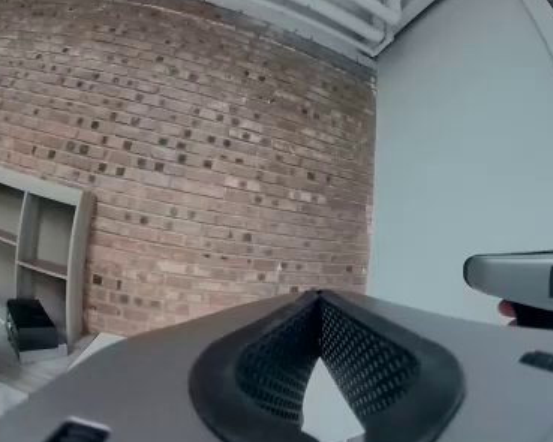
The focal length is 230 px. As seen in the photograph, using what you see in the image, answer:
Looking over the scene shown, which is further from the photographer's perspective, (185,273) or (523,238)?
(185,273)

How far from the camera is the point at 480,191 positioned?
0.703 metres

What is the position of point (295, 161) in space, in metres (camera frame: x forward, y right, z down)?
(1.129, 0.095, -0.306)

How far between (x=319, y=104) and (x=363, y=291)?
1.119m

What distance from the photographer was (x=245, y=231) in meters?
1.048

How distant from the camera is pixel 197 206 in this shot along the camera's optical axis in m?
0.990

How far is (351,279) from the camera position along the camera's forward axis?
120.1 cm

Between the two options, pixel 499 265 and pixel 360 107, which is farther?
pixel 360 107

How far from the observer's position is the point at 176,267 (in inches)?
37.86

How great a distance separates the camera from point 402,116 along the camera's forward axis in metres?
1.111

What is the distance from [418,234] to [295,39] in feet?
4.492

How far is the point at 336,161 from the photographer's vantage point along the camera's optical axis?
3.928ft

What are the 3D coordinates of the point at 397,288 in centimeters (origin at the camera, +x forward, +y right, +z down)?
(104.1, 59.9, 36.2)

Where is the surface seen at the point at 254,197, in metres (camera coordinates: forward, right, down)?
(1.064, -0.106, -0.111)

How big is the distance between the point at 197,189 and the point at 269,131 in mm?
452

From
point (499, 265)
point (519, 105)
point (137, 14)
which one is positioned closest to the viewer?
point (499, 265)

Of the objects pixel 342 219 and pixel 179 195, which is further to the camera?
pixel 342 219

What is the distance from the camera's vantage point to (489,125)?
2.150 ft

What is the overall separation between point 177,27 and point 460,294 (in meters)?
1.902

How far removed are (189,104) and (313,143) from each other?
0.662 meters

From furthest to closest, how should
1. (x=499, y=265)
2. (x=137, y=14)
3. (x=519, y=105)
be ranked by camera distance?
1. (x=137, y=14)
2. (x=519, y=105)
3. (x=499, y=265)

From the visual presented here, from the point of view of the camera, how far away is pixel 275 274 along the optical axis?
3.554 feet

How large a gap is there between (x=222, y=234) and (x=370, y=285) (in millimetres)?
843
